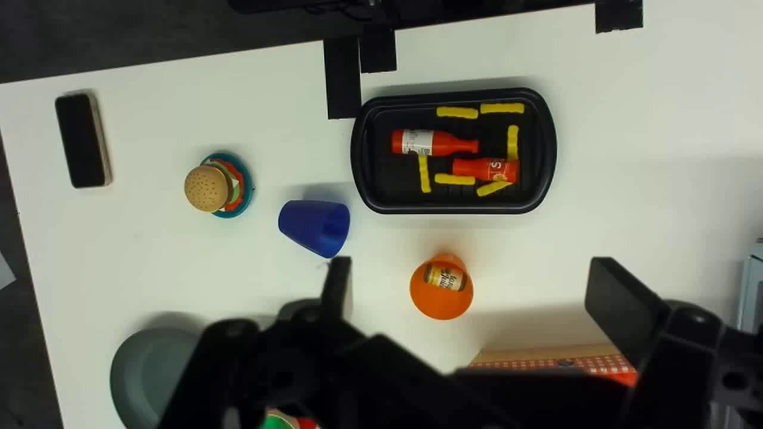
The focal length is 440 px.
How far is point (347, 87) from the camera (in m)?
0.599
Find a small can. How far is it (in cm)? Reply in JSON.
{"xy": [445, 277], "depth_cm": 55.0}
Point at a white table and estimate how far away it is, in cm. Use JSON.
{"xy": [626, 89], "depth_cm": 51.6}
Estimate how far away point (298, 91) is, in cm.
61.6
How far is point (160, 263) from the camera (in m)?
0.734
